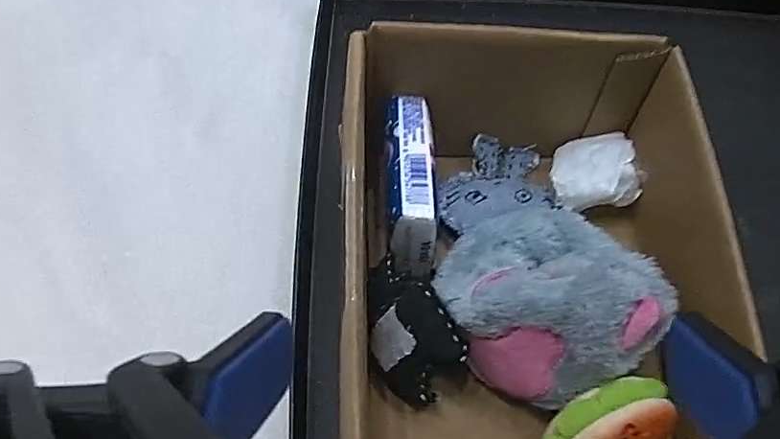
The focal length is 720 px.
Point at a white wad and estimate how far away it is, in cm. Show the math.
Location: (595, 172)
Edges: (549, 181), (639, 165)
Size in pixels = sqrt((639 - 549)**2 + (181 - 165)**2) = 91 px
Physical size ~ 4.8 cm
Distance from the camera = focal length * physical size / size in pixels = 720 * 4.8 / 91 = 38.0 cm
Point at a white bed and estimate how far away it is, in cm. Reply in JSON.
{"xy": [60, 50], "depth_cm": 42.4}
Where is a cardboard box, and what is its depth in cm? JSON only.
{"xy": [711, 189], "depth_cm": 30.5}
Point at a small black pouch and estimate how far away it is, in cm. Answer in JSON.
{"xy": [416, 343], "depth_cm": 29.3}
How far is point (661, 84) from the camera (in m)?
0.352
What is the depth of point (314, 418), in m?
0.312
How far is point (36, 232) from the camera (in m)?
0.346
